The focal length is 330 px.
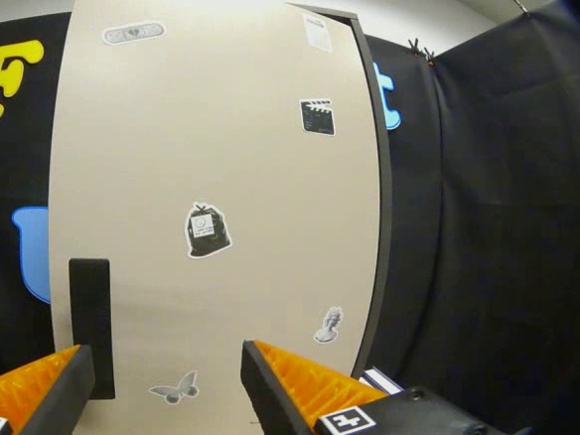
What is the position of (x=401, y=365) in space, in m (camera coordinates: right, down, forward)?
(0.442, 0.563, 0.980)

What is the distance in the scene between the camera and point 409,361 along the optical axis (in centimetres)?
96.9

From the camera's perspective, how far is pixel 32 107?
59.9cm

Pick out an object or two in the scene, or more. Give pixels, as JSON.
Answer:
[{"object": "shoe cabinet door", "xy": [210, 237]}]

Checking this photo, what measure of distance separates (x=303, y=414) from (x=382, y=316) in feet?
3.100

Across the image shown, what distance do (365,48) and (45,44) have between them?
2.826 feet

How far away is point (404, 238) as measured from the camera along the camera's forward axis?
0.970m

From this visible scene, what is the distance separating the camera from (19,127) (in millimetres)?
585

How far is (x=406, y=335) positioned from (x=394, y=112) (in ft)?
2.609

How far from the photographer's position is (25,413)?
61 millimetres

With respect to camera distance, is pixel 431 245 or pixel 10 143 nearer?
pixel 10 143

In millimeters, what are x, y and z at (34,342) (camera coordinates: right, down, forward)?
(-617, 392, 587)

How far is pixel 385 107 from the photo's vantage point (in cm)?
96.3

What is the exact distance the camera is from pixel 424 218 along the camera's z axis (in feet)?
3.256

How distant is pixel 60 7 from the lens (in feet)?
2.199

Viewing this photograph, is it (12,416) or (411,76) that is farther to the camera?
(411,76)

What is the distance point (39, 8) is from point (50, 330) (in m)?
1.213
